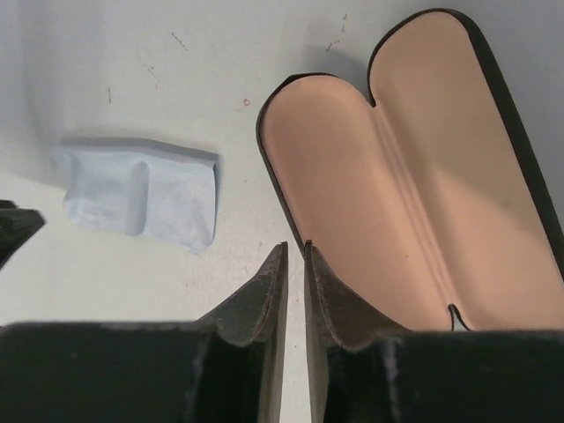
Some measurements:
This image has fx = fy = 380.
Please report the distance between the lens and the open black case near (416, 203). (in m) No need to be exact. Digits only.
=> 0.19
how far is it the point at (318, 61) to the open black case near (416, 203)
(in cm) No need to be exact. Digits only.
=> 9
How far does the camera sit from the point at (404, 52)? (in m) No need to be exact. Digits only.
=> 0.17
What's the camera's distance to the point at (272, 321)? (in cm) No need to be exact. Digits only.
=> 8
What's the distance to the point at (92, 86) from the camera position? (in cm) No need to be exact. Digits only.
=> 27
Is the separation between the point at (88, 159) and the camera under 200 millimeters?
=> No.
